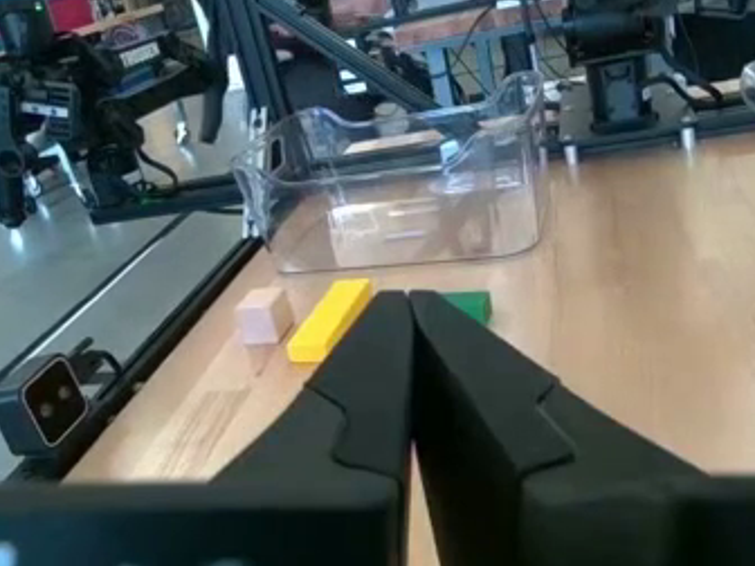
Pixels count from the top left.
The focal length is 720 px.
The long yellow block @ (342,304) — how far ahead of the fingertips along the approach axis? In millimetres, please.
349mm.
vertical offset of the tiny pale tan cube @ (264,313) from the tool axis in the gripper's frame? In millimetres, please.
198mm down.
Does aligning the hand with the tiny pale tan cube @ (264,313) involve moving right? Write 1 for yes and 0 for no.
0
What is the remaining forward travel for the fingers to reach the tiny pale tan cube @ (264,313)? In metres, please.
0.344m.
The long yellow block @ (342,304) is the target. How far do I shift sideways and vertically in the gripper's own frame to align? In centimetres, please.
1.3cm left; 19.3cm down.
